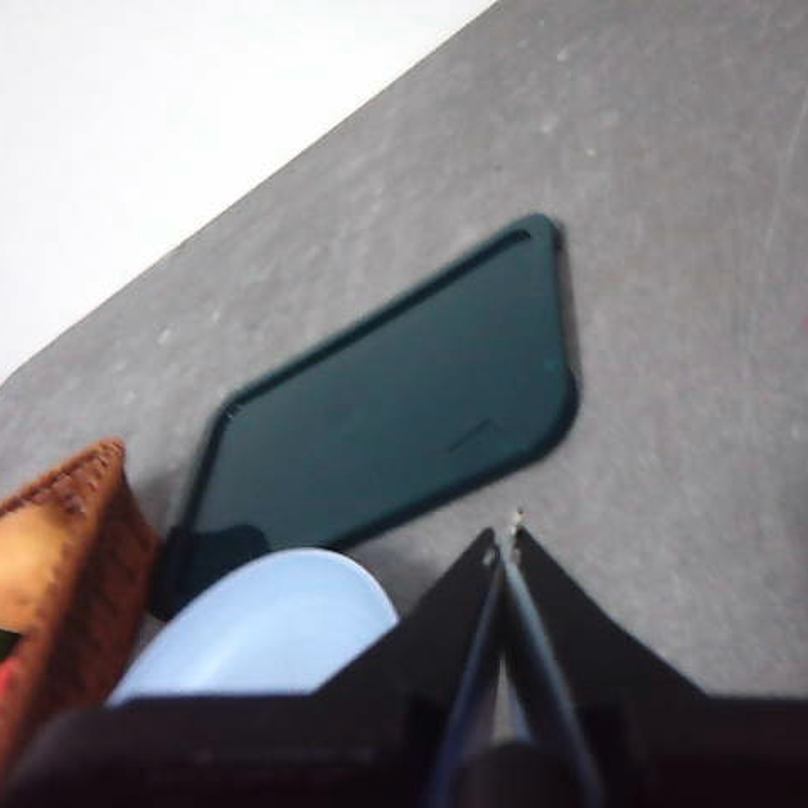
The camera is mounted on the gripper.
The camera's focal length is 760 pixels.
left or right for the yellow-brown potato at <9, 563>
left

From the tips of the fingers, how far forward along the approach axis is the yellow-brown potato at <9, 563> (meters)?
0.239 m

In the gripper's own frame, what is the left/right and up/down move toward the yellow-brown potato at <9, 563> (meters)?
left: 0.260 m, then down: 0.152 m

